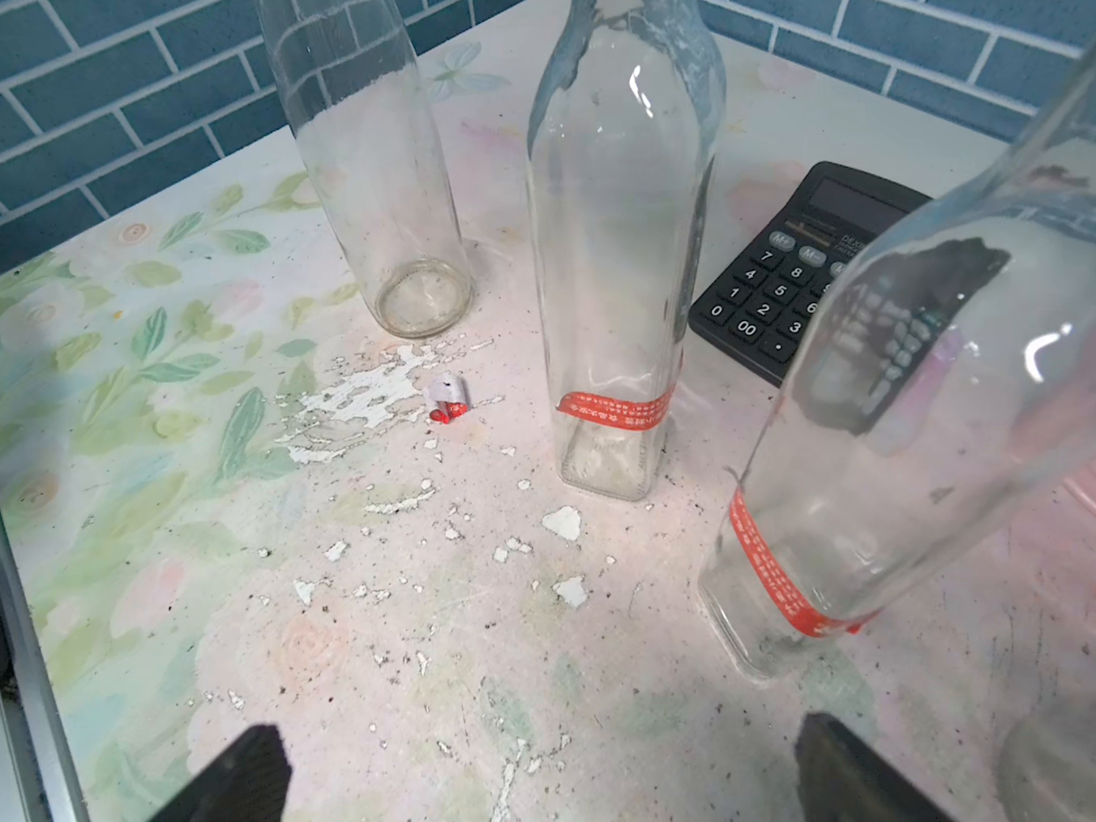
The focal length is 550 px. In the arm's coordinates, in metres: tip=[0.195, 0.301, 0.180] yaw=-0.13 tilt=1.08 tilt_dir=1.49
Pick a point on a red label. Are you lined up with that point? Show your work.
Red label: pixel (615, 413)
Going straight down, the gripper lands at: (566, 802)
Offset right in the image ≈ 0.029 m
Offset up in the image ≈ 0.132 m
Image right, in the arm's axes = (cos(yaw), sin(yaw)) = (cos(-0.13), sin(-0.13)) = (0.992, -0.130)
Image up, in the arm's axes = (-sin(yaw), cos(yaw)) = (0.130, 0.992)
Move = offset right × image right + offset up × image up = 0.029 × (0.992, -0.130) + 0.132 × (0.130, 0.992) = (0.046, 0.127) m
New position = tip + move = (0.195, 0.301) + (0.046, 0.127) = (0.241, 0.428) m
Distance to move = √(0.046² + 0.127²) = 0.135 m
Lined up (within 0.02 m)? 0.135 ≥ 0.02, so no
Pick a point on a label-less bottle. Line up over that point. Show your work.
Label-less bottle: pixel (379, 178)
Going straight down, the gripper lands at: (566, 802)
Offset right in the image ≈ -0.089 m
Offset up in the image ≈ 0.261 m
Image right, in the arm's axes = (cos(yaw), sin(yaw)) = (cos(-0.13), sin(-0.13)) = (0.992, -0.130)
Image up, in the arm's axes = (-sin(yaw), cos(yaw)) = (0.130, 0.992)
Move = offset right × image right + offset up × image up = -0.089 × (0.992, -0.130) + 0.261 × (0.130, 0.992) = (-0.054, 0.270) m
New position = tip + move = (0.195, 0.301) + (-0.054, 0.270) = (0.141, 0.571) m
Distance to move = √((-0.054)² + 0.270²) = 0.275 m
Lined up to begin with (within 0.02 m)? 0.275 ≥ 0.02, so no
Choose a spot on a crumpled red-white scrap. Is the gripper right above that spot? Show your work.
Crumpled red-white scrap: pixel (447, 406)
Going straight down, the gripper lands at: (566, 802)
Offset right in the image ≈ -0.068 m
Offset up in the image ≈ 0.197 m
Image right, in the arm's axes = (cos(yaw), sin(yaw)) = (cos(-0.13), sin(-0.13)) = (0.992, -0.130)
Image up, in the arm's axes = (-sin(yaw), cos(yaw)) = (0.130, 0.992)
Move = offset right × image right + offset up × image up = -0.068 × (0.992, -0.130) + 0.197 × (0.130, 0.992) = (-0.042, 0.204) m
New position = tip + move = (0.195, 0.301) + (-0.042, 0.204) = (0.153, 0.505) m
Distance to move = √((-0.042)² + 0.204²) = 0.208 m
Lined up (within 0.02 m)? 0.208 ≥ 0.02, so no
